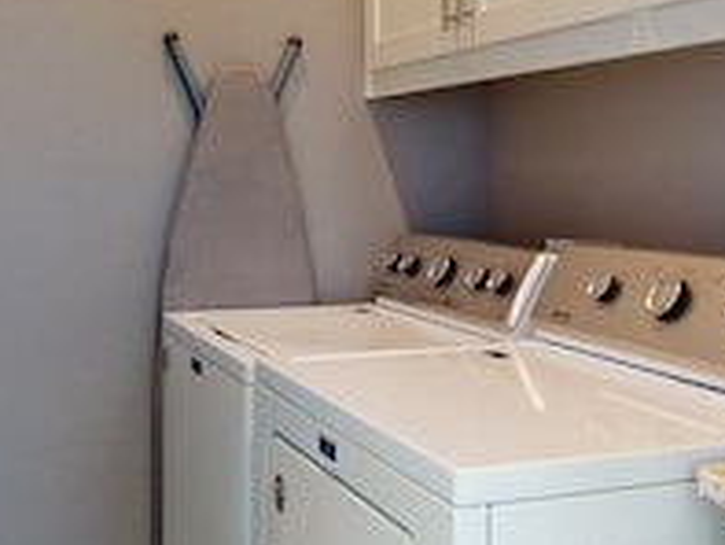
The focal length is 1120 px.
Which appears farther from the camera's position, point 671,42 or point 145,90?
point 145,90

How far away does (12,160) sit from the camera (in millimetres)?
2378

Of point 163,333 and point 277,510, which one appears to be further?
point 163,333

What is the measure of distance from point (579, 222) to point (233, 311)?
2.50 ft

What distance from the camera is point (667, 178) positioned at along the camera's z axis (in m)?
2.10

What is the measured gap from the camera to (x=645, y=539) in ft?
3.99

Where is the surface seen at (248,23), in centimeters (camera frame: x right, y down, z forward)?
(-26, -57, 252)

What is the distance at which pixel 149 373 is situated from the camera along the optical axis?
252 cm

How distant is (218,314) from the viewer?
2378mm

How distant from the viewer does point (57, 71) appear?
94.2 inches

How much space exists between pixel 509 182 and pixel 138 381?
970 mm

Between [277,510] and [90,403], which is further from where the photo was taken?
[90,403]

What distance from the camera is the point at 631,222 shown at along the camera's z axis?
2206mm

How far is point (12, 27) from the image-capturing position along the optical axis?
2.36 m

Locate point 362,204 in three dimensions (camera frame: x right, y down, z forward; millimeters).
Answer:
(-3, -167, 2659)

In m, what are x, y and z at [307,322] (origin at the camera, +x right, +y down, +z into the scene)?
(-0.11, 0.09, 2.27)

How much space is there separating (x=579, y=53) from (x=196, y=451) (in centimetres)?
101

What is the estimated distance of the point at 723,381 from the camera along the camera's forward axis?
1.50 metres

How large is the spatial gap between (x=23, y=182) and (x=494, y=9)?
1094 mm

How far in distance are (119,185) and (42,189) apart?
0.17m

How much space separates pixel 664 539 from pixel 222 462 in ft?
3.03
